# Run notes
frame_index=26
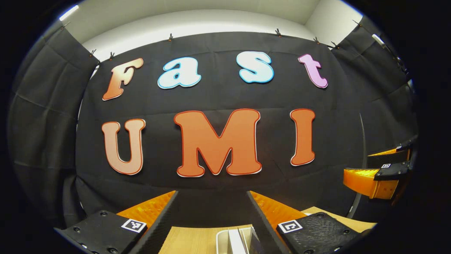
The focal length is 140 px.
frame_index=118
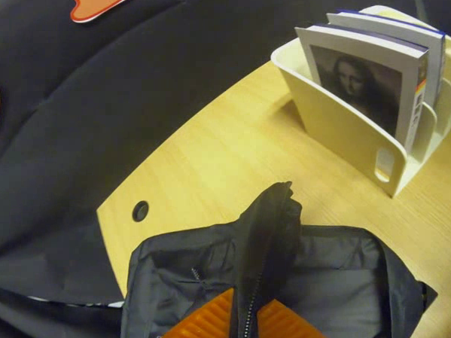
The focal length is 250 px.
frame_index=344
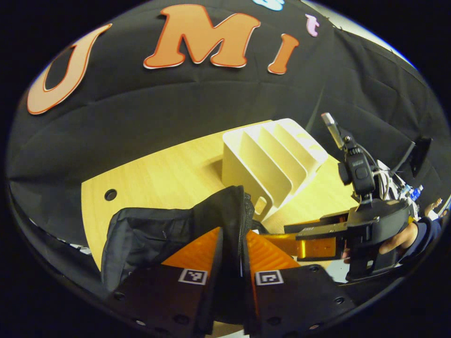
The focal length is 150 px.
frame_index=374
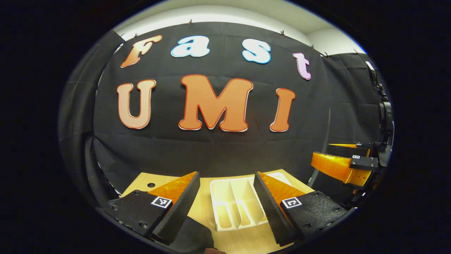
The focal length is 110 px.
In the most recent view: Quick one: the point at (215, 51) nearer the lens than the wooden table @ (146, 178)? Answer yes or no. Yes
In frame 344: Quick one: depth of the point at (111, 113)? That's 34.8 centimeters.
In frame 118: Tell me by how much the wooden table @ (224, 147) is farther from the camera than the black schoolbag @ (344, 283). By about 29.6 centimeters.
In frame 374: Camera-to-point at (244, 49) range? Estimated at 52.8 centimeters.
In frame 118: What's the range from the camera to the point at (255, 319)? Somewhere near 9.3 centimeters.
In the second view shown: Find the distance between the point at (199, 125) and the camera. Roughly 62.6 centimeters from the viewpoint.
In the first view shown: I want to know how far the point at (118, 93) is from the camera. I'd say 61.4 centimeters.
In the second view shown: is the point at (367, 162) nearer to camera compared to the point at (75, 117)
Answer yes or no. Yes
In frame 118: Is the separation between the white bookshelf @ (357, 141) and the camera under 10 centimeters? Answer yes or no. No
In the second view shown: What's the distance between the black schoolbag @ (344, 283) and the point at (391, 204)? It comes to 17.3 centimeters.
